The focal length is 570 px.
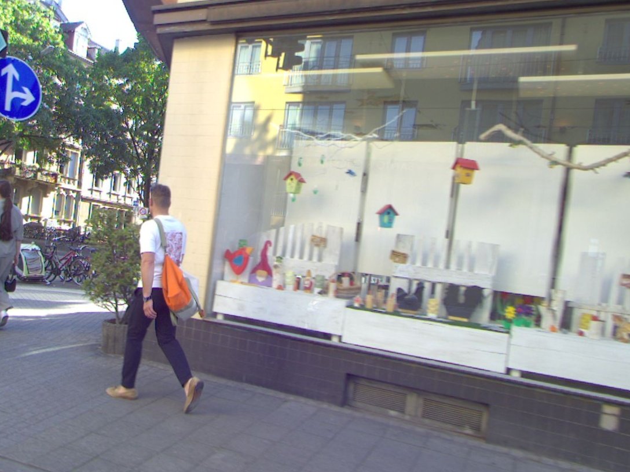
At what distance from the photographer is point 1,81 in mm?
5207

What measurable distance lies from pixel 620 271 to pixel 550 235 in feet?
1.93

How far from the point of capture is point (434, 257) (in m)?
5.32

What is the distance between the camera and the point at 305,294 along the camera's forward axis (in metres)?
5.52

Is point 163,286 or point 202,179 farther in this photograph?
point 202,179

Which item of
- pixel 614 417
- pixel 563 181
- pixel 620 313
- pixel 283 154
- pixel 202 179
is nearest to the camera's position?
pixel 614 417

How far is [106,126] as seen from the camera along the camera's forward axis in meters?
33.2

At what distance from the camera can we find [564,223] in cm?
543

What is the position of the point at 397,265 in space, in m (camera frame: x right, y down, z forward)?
(0.74, 0.26, 5.40)

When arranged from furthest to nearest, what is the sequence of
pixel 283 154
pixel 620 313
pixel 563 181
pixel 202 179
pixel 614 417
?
pixel 283 154 → pixel 202 179 → pixel 563 181 → pixel 620 313 → pixel 614 417

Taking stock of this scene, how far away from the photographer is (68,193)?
160 feet

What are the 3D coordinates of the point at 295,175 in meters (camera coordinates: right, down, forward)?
(-0.21, -0.58, 5.74)

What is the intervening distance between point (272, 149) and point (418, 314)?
7.90ft

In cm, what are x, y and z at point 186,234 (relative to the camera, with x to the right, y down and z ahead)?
(-106, -1, 461)

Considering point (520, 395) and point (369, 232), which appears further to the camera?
point (369, 232)

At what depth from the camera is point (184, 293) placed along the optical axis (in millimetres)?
4337

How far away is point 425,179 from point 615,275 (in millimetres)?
1702

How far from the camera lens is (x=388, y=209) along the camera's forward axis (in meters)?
5.27

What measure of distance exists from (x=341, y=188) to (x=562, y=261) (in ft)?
6.68

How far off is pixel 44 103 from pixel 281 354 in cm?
341

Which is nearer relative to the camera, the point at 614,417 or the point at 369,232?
the point at 614,417

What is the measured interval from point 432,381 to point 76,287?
36.8ft

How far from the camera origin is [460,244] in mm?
5261
